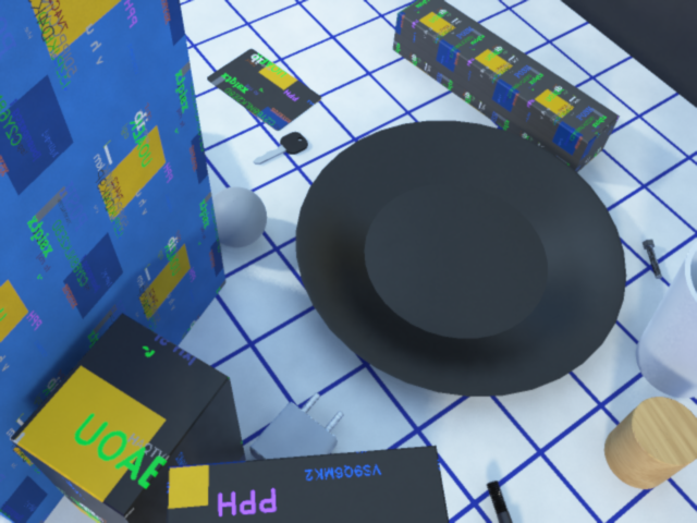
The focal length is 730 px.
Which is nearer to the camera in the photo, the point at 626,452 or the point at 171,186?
the point at 171,186

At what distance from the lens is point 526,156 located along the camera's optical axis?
56.8 centimetres

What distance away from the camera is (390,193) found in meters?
0.56

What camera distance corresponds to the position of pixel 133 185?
1.139 feet

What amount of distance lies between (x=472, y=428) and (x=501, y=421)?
0.066ft

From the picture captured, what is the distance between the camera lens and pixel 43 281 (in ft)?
1.03

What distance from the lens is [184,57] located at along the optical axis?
1.109 ft

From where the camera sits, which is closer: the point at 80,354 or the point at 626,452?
the point at 80,354

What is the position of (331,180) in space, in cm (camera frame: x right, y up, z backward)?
(-1.3, 6.0, -54.3)

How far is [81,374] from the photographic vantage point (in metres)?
0.34

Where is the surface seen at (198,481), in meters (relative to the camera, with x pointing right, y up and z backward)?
(-0.057, -0.084, -0.280)

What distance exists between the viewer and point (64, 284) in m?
0.33

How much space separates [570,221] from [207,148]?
0.28m

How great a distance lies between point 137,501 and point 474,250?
30.8 cm

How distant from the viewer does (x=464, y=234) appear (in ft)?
1.78

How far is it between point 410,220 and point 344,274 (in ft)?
0.24

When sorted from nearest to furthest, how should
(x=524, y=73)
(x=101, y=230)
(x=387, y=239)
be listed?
(x=101, y=230), (x=387, y=239), (x=524, y=73)

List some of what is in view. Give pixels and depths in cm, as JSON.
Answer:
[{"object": "bolt", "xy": [652, 257], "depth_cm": 53.7}, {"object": "key", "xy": [286, 145], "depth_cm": 58.0}, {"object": "plug", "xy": [295, 434], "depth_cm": 44.1}, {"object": "card", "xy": [264, 89], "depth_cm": 61.5}]
